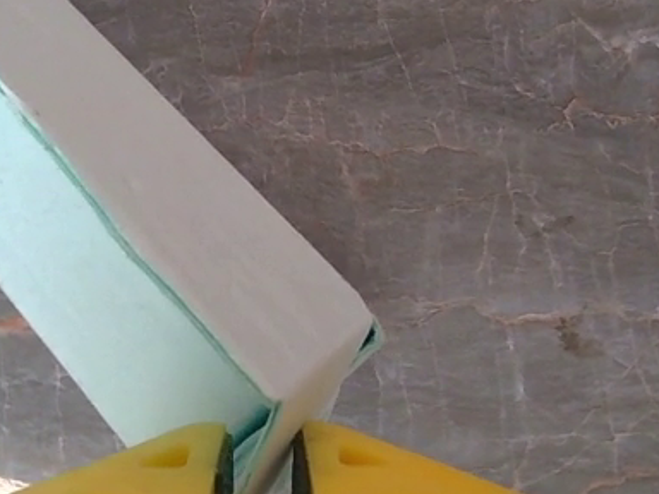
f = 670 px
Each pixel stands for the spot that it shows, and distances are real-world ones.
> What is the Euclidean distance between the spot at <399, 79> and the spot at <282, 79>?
Approximately 0.039 meters
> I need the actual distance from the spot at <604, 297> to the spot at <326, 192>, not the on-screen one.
Approximately 0.096 meters
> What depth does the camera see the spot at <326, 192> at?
Approximately 0.224 meters
